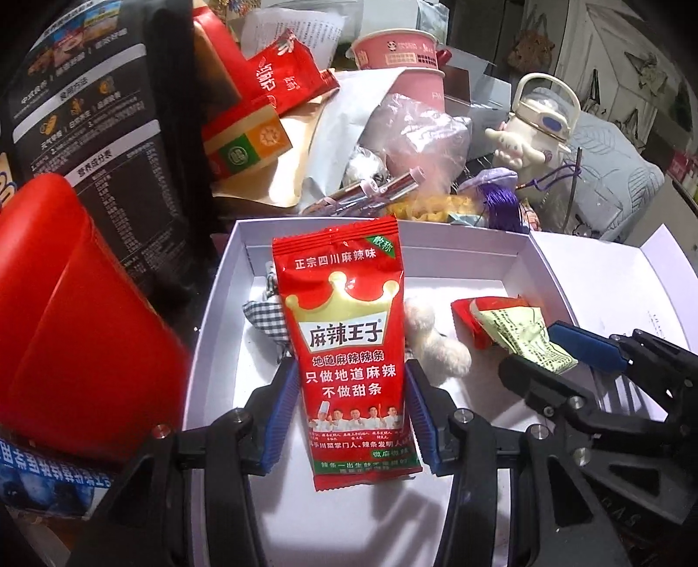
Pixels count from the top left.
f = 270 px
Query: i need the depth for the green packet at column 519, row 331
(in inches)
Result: 4.9 inches
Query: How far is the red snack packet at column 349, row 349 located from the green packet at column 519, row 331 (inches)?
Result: 3.7 inches
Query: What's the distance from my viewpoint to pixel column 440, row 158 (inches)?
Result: 6.0 inches
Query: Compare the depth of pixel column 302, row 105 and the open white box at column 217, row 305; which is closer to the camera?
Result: The open white box at column 217, row 305
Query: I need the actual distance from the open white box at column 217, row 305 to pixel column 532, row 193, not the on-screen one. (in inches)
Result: 12.3 inches
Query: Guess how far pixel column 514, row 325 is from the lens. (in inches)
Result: 5.0 inches
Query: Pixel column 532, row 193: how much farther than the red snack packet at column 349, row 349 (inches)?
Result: 4.5 inches
